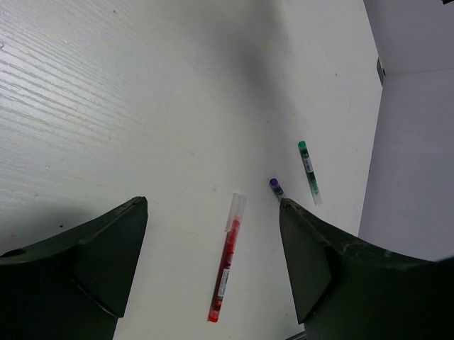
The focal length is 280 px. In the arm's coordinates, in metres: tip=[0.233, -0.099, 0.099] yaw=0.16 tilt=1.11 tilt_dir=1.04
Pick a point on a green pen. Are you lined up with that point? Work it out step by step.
Green pen: at (301, 145)
Where the gripper would land, going straight down: (118, 186)
Error right in the image ~ 0.299 m
Error up in the image ~ 0.026 m
Image right, in the arm's axes = (cos(yaw), sin(yaw)) = (cos(0.16), sin(0.16)) = (0.987, 0.159)
Image up, in the arm's axes = (-sin(yaw), cos(yaw)) = (-0.159, 0.987)
Move = error right * image right + error up * image up = 0.299 * (0.987, 0.159) + 0.026 * (-0.159, 0.987) = (0.291, 0.073) m
Goal = tip + move = (0.233, -0.099) + (0.291, 0.073) = (0.524, -0.026) m
Distance to move = sqrt(0.291**2 + 0.073**2) = 0.300 m
Lined up (within 0.02 m)? 0.300 >= 0.02, so no
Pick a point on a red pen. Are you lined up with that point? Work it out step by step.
Red pen: at (238, 201)
Where the gripper would land, going straight down: (118, 186)
Error right in the image ~ 0.146 m
Error up in the image ~ -0.037 m
Image right, in the arm's axes = (cos(yaw), sin(yaw)) = (cos(0.16), sin(0.16)) = (0.987, 0.159)
Image up, in the arm's axes = (-sin(yaw), cos(yaw)) = (-0.159, 0.987)
Move = error right * image right + error up * image up = 0.146 * (0.987, 0.159) + (-0.037) * (-0.159, 0.987) = (0.150, -0.013) m
Goal = tip + move = (0.233, -0.099) + (0.150, -0.013) = (0.383, -0.112) m
Distance to move = sqrt(0.150**2 + (-0.013)**2) = 0.151 m
Lined up (within 0.02 m)? 0.151 >= 0.02, so no
